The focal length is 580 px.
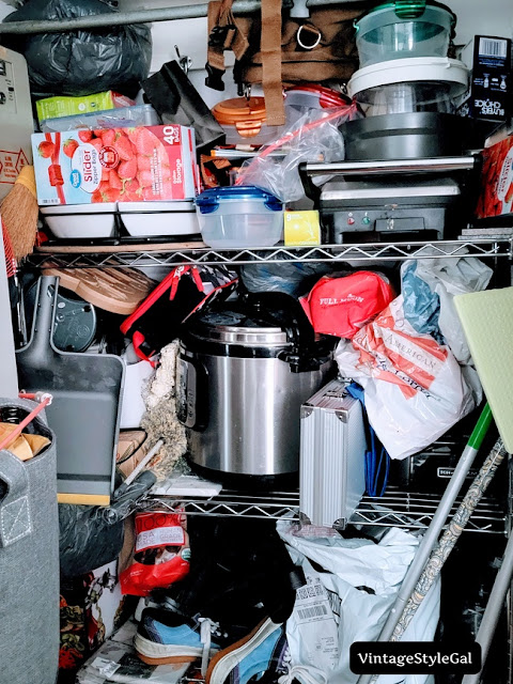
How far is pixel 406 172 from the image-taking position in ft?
4.05

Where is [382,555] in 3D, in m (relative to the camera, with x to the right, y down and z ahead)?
(0.29, 0.49, 1.34)

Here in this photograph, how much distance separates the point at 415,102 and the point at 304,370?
668mm

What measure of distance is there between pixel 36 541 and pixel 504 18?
169 centimetres

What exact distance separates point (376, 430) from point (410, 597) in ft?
1.18

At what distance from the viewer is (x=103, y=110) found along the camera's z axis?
152 centimetres

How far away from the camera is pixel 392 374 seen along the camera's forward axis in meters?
1.29

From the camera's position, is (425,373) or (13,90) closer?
(425,373)

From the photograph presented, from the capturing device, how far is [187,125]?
1.49 meters

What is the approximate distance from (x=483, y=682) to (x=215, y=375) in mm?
1012

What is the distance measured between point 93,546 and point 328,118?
1161 millimetres

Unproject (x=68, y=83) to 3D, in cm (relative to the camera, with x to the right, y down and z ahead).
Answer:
(-50, -68, 154)

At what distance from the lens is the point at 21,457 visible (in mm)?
877

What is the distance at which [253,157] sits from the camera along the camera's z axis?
1.37 metres

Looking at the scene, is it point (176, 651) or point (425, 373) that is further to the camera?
point (176, 651)

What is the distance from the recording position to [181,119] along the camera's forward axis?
1.49m

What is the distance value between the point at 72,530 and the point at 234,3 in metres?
1.30

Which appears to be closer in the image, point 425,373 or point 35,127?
point 425,373

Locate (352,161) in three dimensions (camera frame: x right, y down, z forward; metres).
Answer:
(0.20, -0.38, 1.23)

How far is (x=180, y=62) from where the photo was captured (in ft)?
5.56

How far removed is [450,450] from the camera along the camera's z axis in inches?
54.6
